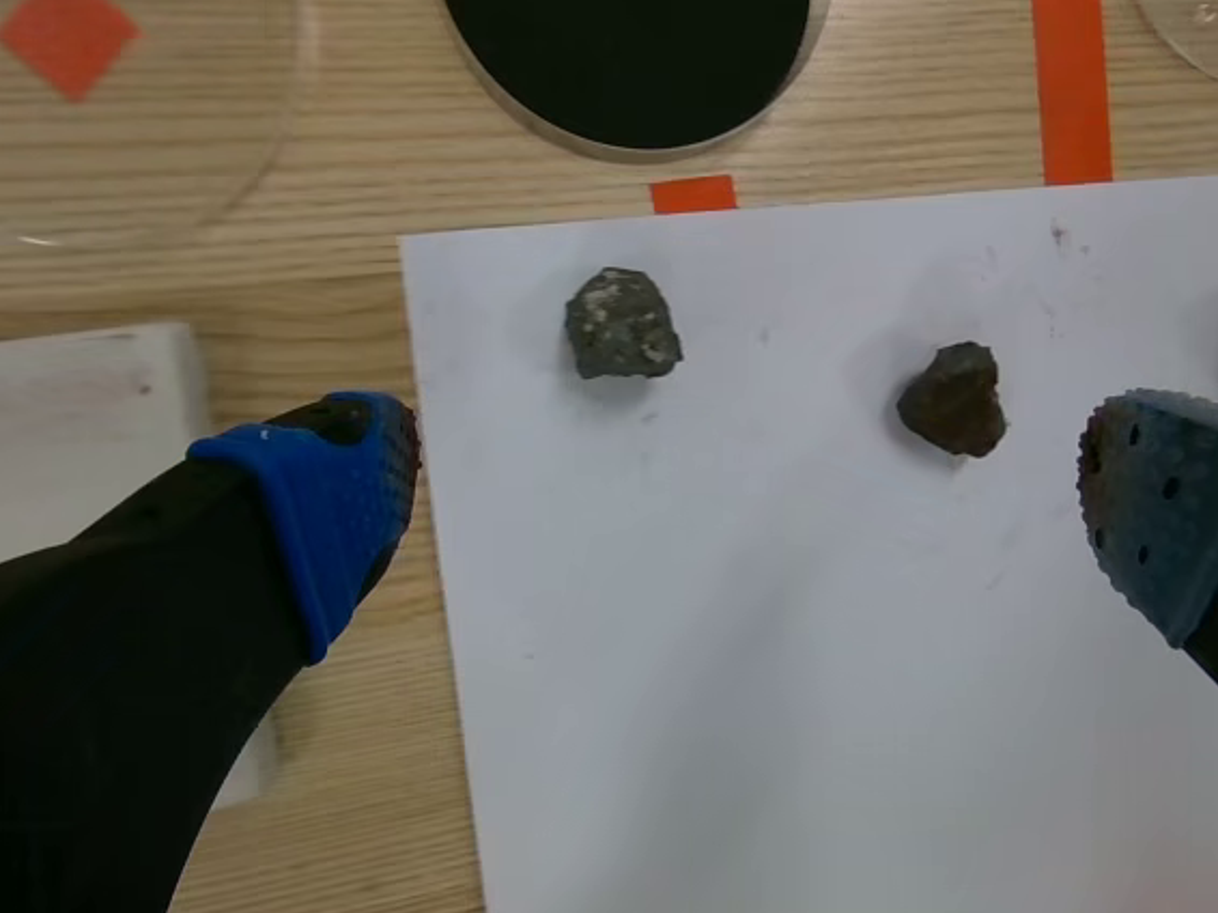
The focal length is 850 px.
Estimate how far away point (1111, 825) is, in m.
0.230
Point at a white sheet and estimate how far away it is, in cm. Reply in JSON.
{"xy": [808, 675], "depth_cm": 21.0}
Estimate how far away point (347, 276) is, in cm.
18.4
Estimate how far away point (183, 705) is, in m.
0.074
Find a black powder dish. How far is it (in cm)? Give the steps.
Position in the image: (644, 24)
Endpoints: (457, 26), (816, 26)
Span in the image = 816 - 457 = 359 px
True span ~ 8.3 cm
Depth = focal length * true span / span in the image = 850 * 8.3 / 359 = 19.7 cm
